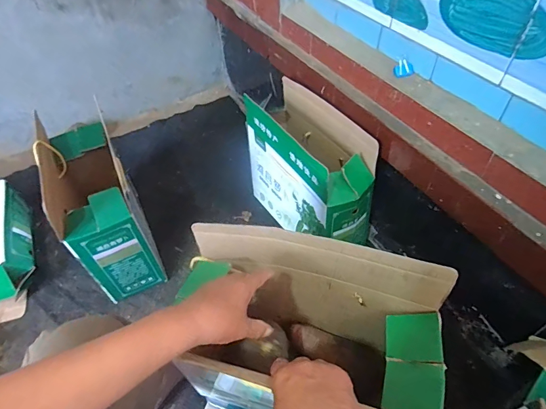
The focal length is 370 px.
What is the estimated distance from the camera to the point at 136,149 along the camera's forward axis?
1.253 m

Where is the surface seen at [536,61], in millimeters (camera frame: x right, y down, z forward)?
(356, -193, 499)

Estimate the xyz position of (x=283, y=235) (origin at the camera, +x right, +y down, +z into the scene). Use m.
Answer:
(0.015, 0.042, 0.501)

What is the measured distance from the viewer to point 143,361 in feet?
1.072

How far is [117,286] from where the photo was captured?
0.855m

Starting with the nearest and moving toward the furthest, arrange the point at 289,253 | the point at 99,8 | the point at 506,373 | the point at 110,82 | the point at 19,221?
the point at 289,253 → the point at 506,373 → the point at 19,221 → the point at 99,8 → the point at 110,82

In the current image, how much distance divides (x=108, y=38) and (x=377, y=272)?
1.123m

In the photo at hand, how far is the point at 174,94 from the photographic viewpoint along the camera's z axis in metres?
1.394

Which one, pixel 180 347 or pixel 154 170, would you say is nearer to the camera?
pixel 180 347

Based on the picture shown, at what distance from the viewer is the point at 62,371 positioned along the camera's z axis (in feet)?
0.955

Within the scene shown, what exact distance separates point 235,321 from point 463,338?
62.6 centimetres

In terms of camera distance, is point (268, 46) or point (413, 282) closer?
point (413, 282)

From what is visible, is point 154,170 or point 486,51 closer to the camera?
point 486,51

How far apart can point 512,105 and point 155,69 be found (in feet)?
3.635

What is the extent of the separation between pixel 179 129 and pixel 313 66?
61.7 centimetres

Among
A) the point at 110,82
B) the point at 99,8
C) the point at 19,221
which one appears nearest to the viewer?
the point at 19,221

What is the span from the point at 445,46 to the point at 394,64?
0.349 ft

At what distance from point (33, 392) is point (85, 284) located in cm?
71.2

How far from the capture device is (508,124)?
0.562 m

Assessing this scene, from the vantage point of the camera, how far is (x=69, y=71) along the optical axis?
3.838ft

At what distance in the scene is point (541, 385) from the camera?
1.680ft

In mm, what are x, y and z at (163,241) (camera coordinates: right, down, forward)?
(-322, 109, 1082)

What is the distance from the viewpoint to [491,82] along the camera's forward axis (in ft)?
1.860
